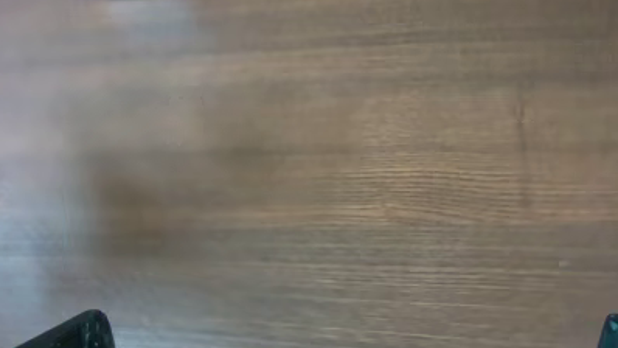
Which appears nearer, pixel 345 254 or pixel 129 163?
pixel 345 254

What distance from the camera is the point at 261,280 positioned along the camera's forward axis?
25.5 centimetres

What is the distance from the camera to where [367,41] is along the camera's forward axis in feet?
1.17

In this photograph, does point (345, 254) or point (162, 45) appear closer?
point (345, 254)

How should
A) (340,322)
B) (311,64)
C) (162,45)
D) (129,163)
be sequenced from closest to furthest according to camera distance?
1. (340,322)
2. (129,163)
3. (311,64)
4. (162,45)

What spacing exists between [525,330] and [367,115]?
0.507 ft

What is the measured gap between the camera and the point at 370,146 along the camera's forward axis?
11.61 inches

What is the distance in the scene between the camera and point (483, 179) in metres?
0.26

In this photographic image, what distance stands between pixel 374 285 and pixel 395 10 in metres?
0.23

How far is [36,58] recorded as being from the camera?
428mm

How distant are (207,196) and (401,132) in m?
0.12

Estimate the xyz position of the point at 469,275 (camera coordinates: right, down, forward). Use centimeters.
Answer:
(7.6, 4.8, 23.2)

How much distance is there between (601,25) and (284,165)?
0.764 feet

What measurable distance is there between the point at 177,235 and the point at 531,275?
0.18 metres

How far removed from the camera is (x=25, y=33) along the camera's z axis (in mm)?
458

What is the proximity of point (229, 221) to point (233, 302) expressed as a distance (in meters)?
0.05

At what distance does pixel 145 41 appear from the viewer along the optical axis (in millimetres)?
413

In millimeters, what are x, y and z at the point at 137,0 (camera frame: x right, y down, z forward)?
(-152, -155, 458)

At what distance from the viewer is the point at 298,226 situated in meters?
0.27

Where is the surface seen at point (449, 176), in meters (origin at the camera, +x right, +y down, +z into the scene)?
(0.077, 0.001, 0.269)

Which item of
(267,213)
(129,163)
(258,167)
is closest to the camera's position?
(267,213)

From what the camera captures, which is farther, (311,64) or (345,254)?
(311,64)

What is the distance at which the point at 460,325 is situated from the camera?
0.22 metres
